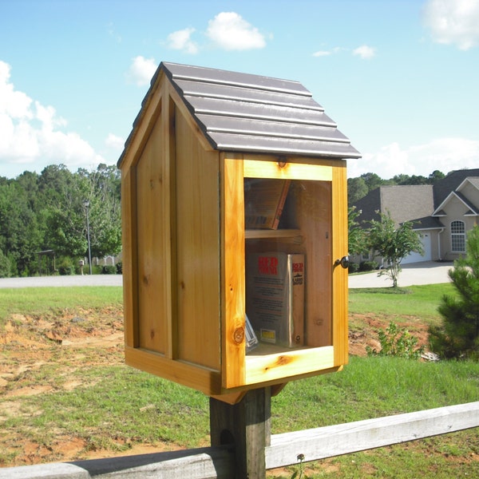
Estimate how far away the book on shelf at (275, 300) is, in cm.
225.0
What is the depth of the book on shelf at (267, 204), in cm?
222.5
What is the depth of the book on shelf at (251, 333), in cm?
217.4
